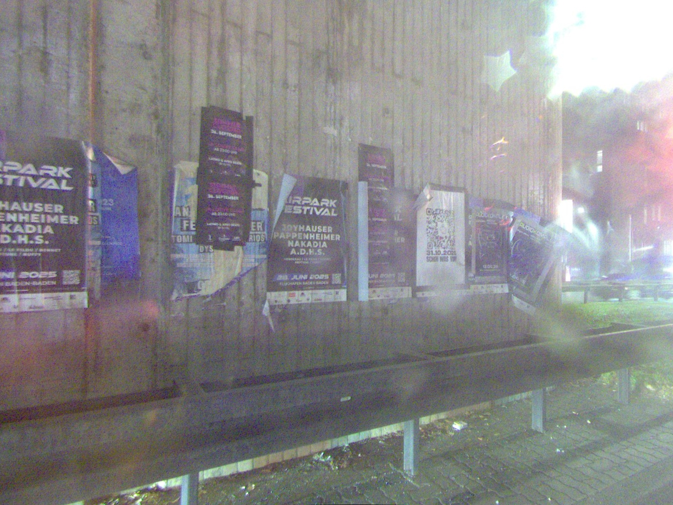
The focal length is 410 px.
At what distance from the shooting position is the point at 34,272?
6.95 feet

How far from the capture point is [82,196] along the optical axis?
2242mm

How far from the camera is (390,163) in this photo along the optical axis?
319cm

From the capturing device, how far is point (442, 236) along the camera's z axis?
11.3ft

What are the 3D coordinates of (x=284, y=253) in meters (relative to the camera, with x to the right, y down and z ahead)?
(-0.34, 0.00, 2.78)

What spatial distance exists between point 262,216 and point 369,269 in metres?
0.91

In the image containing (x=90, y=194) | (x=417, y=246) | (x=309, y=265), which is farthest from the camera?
(x=417, y=246)

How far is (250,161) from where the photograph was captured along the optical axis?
2664mm

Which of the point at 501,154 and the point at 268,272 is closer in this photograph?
the point at 268,272

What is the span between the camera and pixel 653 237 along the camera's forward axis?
4558 cm

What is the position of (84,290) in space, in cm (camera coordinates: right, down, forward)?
(-131, 19, 223)

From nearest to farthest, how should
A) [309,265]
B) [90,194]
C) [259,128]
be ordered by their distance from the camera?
[90,194] < [259,128] < [309,265]

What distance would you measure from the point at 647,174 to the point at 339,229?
180 feet

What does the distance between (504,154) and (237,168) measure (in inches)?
102

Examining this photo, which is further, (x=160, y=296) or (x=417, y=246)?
(x=417, y=246)

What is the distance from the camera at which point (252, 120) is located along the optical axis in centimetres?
265

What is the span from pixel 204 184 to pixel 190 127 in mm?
323

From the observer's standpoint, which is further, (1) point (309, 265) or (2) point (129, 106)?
(1) point (309, 265)

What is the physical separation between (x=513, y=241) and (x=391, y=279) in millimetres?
1396

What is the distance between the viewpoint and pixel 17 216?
6.92 ft

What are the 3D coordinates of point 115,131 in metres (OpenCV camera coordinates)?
(-1.20, -0.64, 2.33)

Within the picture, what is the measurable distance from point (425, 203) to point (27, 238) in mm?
2624

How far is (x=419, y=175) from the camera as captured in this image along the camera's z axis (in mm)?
3391
